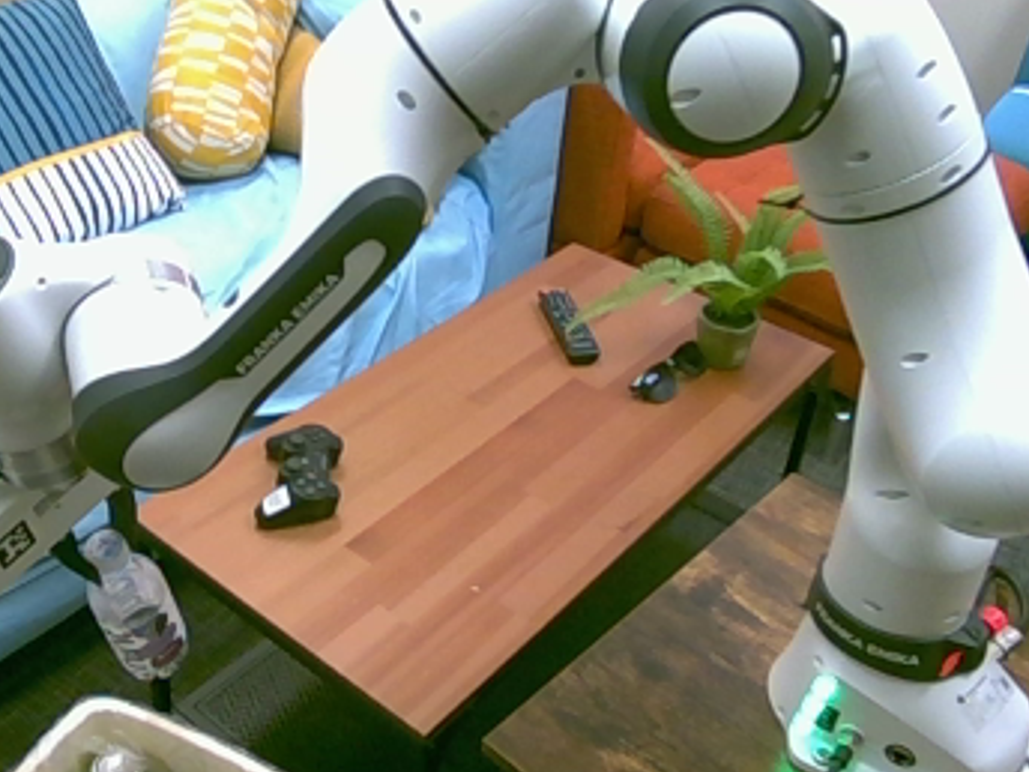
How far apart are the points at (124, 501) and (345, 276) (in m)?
0.355
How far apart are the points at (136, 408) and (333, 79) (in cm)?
22.1
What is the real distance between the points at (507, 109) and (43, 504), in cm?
43.9
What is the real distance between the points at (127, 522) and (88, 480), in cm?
8.8
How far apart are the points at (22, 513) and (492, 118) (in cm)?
43.5
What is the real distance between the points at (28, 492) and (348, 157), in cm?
35.1
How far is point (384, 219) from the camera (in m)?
0.672
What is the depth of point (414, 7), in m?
0.664
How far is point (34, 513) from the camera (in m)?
0.861
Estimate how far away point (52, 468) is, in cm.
81.5
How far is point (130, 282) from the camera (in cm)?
74.9
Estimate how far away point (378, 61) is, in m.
0.668
